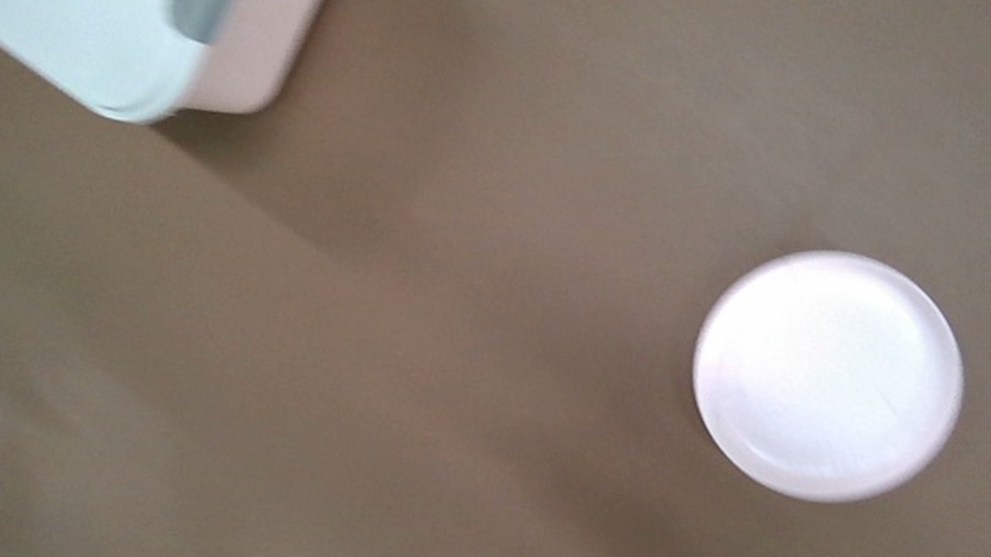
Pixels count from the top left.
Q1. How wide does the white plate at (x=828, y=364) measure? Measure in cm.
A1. ~19.2 cm

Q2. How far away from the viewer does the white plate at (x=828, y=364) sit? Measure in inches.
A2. ~21.2 in

